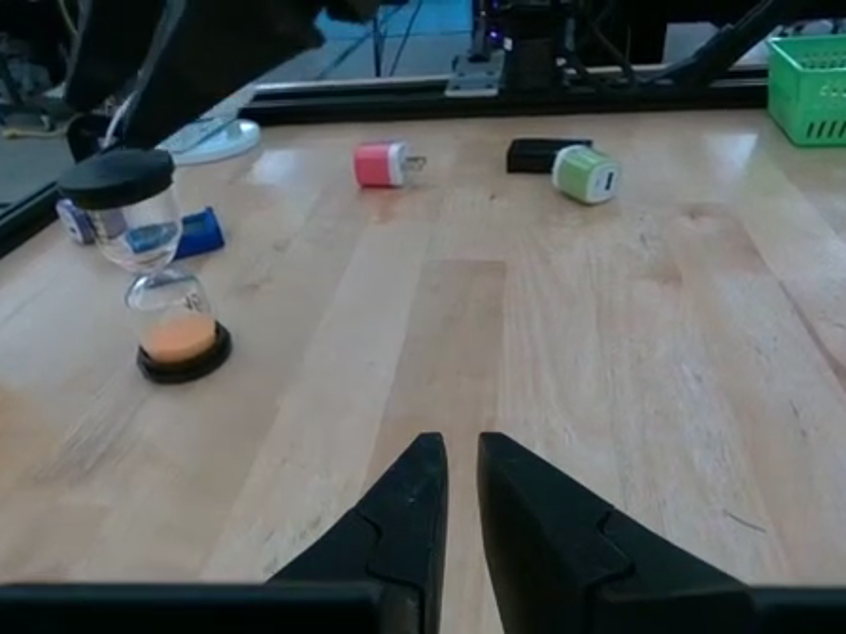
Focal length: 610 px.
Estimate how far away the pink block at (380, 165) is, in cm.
46.6
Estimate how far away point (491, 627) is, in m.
0.18
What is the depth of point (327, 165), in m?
0.51
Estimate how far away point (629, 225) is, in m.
0.38
